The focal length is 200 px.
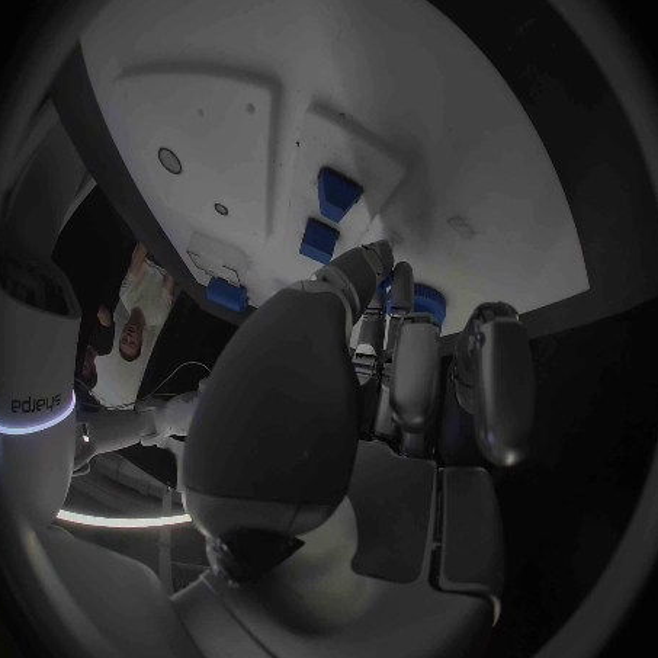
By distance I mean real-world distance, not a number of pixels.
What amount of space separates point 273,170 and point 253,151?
0.018 metres

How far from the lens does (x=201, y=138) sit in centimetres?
8.5

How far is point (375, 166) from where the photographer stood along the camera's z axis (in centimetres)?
8.4

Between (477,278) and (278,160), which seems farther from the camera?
(477,278)

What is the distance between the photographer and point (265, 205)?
13.1cm

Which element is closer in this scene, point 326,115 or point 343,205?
point 326,115

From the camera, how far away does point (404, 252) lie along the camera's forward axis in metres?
0.142

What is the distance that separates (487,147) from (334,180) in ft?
0.256

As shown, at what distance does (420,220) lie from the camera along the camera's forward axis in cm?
11.2

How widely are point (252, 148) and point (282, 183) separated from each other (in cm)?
3.0

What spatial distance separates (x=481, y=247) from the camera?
4.26 inches

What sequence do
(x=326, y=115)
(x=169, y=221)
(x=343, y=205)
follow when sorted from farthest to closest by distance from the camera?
(x=169, y=221), (x=343, y=205), (x=326, y=115)

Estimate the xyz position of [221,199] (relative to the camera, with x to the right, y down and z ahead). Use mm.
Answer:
(-85, -81, 131)

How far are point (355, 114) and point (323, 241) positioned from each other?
69 mm

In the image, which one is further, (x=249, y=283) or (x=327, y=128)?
(x=249, y=283)

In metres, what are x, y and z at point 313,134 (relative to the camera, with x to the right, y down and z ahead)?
(-0.008, -0.074, 0.077)

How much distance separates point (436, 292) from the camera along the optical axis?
0.547 feet

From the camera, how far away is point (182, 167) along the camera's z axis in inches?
4.15

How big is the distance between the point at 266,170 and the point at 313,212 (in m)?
0.037

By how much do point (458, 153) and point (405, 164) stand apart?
0.027 m

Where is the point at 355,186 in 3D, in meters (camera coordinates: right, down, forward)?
(0.014, -0.061, 0.096)

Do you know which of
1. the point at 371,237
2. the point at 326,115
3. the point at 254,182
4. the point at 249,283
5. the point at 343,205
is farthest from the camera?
the point at 249,283

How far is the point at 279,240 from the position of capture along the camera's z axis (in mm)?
177
